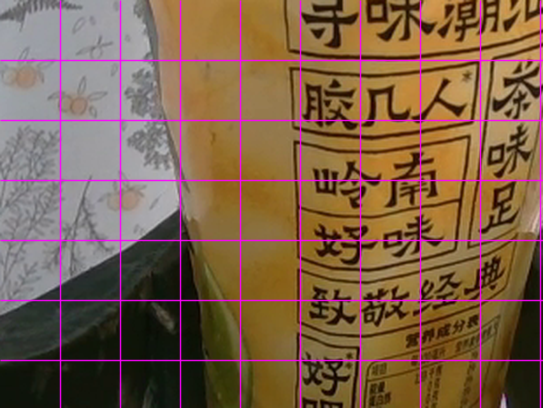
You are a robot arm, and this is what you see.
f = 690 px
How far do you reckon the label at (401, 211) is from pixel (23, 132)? About 13.9 in.
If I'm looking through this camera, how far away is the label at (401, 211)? It's 3.0 in away.
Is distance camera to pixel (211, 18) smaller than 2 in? no
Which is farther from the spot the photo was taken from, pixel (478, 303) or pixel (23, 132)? Pixel (23, 132).
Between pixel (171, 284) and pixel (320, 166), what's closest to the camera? It's pixel (320, 166).
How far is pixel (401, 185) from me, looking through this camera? 2.9 in.
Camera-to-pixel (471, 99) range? 2.7 in, roughly.
